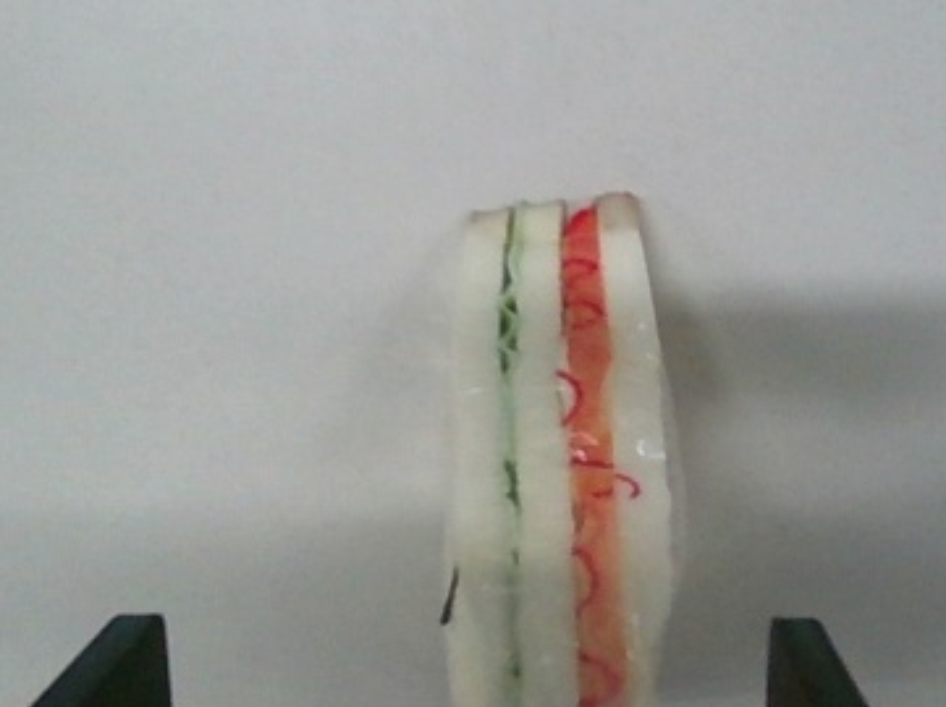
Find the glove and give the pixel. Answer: Not in view.
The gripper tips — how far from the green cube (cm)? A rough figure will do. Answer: Not in this picture.
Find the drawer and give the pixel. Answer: Drawer not found.
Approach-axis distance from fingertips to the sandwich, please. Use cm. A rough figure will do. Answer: 6 cm.
